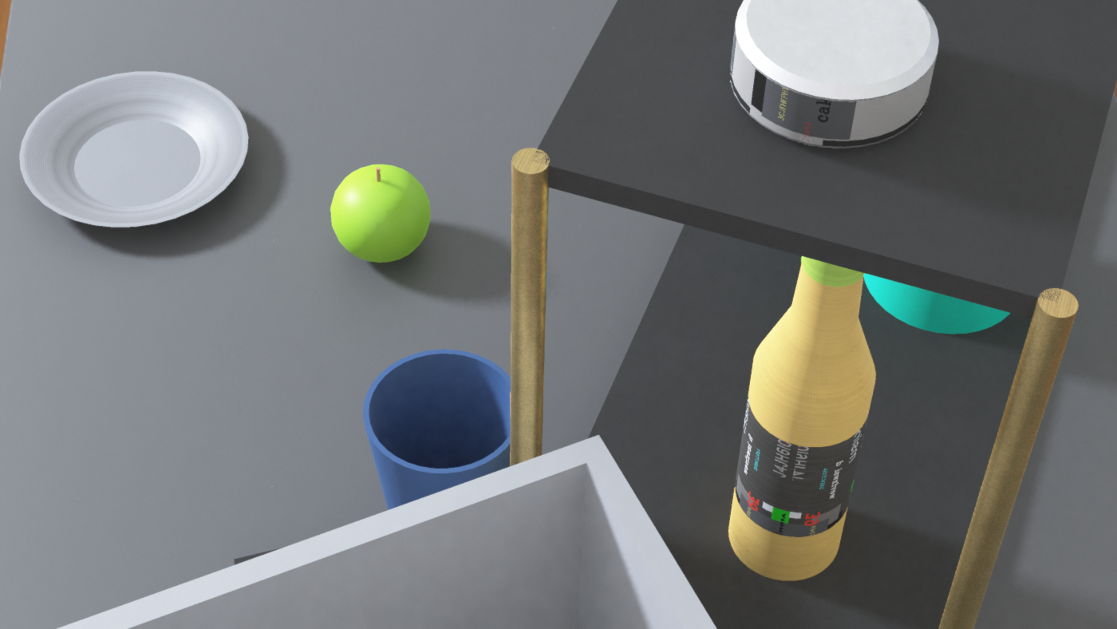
Taking the cup at (437, 423) as the reference, how far behind it is the plate at (133, 148) in depth in millimeters?
206 mm

Length of the straight line joining the cup at (437, 423) and pixel (100, 128) in millimeters?
364 mm

Which has the lower depth value, pixel (976, 386) or the can at (834, 68)?
the can at (834, 68)

the depth at the bottle at (803, 429) in millimeters?
956 mm

Pixel (736, 339) — depth in millimeters?
1164 mm

Tell me if pixel (100, 128) is beyond 3000 mm from the camera.
no

